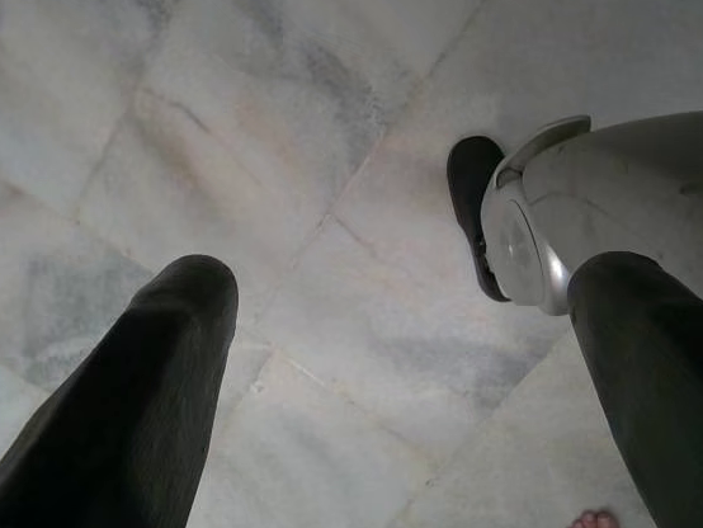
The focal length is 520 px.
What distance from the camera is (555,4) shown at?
0.494 m

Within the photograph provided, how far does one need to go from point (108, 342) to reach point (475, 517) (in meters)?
0.676

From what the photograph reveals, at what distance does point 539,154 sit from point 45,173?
22.73 inches

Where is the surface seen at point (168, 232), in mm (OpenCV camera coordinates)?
(-215, -37, 604)

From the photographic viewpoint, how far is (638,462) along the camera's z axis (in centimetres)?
7.9

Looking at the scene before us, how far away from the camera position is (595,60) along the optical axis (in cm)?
50.0

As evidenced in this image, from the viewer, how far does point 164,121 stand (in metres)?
0.573

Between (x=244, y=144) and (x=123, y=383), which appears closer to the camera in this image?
(x=123, y=383)

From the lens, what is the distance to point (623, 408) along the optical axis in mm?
83

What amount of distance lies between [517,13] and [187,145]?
0.379m

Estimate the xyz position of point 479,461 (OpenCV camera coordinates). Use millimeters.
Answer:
(156, 242, 623)

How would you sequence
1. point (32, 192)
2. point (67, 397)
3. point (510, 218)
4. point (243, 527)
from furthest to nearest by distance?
1. point (243, 527)
2. point (32, 192)
3. point (510, 218)
4. point (67, 397)

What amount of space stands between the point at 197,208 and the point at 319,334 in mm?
204

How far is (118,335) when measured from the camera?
2.81 inches

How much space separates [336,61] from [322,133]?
7.6cm

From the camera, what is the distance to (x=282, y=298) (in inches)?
23.92

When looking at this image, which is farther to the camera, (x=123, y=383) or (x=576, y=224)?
(x=576, y=224)

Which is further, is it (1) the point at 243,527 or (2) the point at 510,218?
(1) the point at 243,527

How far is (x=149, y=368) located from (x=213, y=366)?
23mm

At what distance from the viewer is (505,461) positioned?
2.031ft

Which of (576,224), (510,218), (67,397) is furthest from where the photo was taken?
(510,218)

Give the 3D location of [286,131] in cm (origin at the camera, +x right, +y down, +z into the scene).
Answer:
(-7.1, -14.6, 56.0)

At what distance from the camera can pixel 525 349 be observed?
1.916 feet
